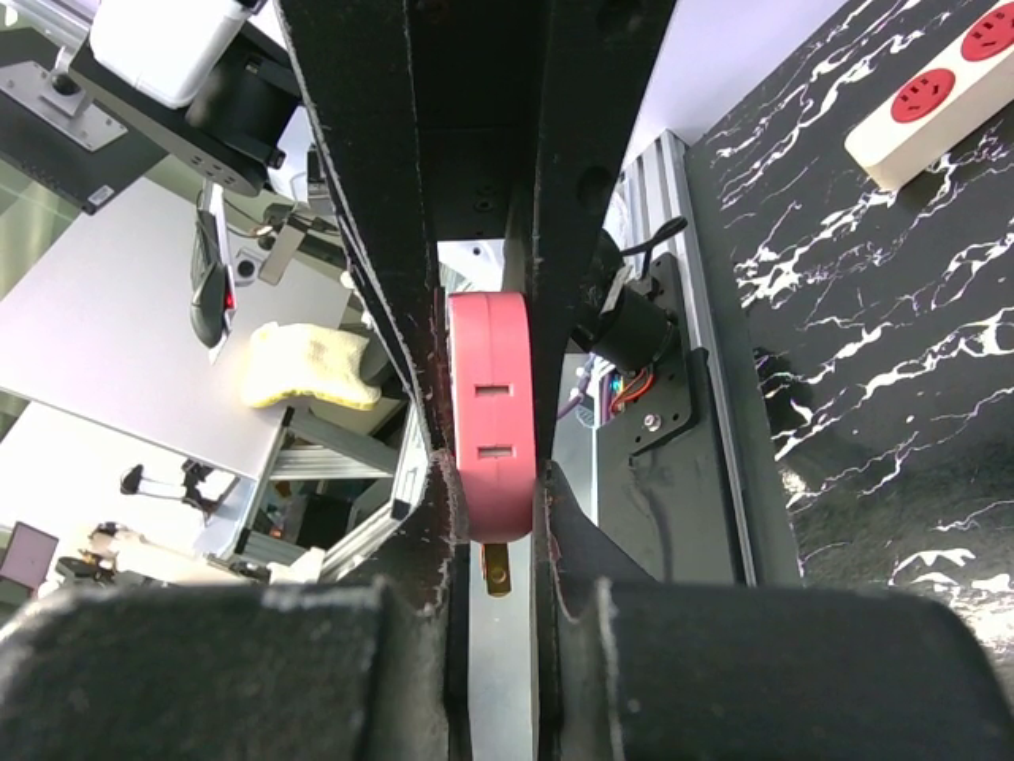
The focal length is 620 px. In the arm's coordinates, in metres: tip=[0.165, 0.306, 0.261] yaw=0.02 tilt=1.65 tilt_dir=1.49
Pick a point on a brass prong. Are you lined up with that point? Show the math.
Brass prong: pixel (495, 568)
Where the gripper would land if lowered straight down: (986, 710)
Error right in the picture ≈ -0.007 m
Error up in the picture ≈ -0.023 m (as if seen from straight overhead; perspective puts the point's pixel above the landing spot)
Picture right, in the arm's axes = (cos(yaw), sin(yaw)) = (cos(0.02), sin(0.02)) = (1.000, 0.020)
Picture up, in the arm's axes = (-sin(yaw), cos(yaw)) = (-0.020, 1.000)
Move = error right * picture right + error up * picture up = -0.007 * (1.000, 0.020) + (-0.023) * (-0.020, 1.000) = (-0.007, -0.023) m
Target = tip + move = (0.165, 0.306) + (-0.007, -0.023) = (0.158, 0.283) m
Distance to move = sqrt((-0.007)^2 + (-0.023)^2) = 0.024 m
Lined up (within 0.02 m)? 0.024 >= 0.02, so no
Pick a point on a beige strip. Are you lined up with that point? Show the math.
Beige strip: pixel (935, 87)
Where the gripper would land if lowered straight down: (986, 710)
Error right in the picture ≈ 0.160 m (as if seen from straight overhead; perspective puts the point's pixel left of the landing spot)
Error up in the picture ≈ 0.303 m
Picture right, in the arm's axes = (cos(yaw), sin(yaw)) = (cos(0.02), sin(0.02)) = (1.000, 0.020)
Picture up, in the arm's axes = (-sin(yaw), cos(yaw)) = (-0.020, 1.000)
Move = error right * picture right + error up * picture up = 0.160 * (1.000, 0.020) + 0.303 * (-0.020, 1.000) = (0.154, 0.306) m
Target = tip + move = (0.165, 0.306) + (0.154, 0.306) = (0.319, 0.612) m
Distance to move = sqrt(0.154^2 + 0.306^2) = 0.343 m
Lined up (within 0.02 m)? 0.343 >= 0.02, so no
